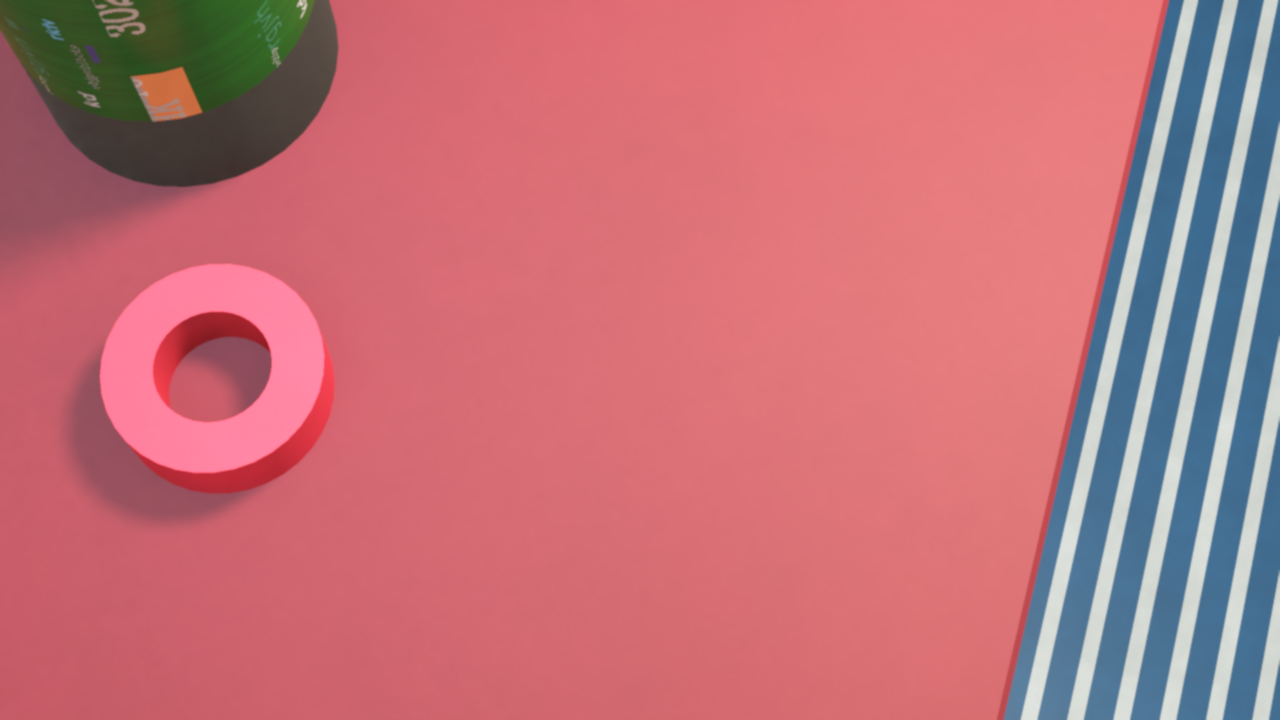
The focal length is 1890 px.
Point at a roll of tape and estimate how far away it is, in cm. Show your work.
Pixel: (190, 324)
Edges: (149, 287), (290, 468)
Size in the image = √((290 − 149)² + (468 − 287)²) = 229 px
Actual size ≈ 6.3 cm
Distance from the camera = focal length × actual size ÷ size in the image = 1890 × 6.3 ÷ 229 = 52.0 cm
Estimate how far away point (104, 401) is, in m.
0.503
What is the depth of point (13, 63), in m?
0.561
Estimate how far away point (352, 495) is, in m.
0.514
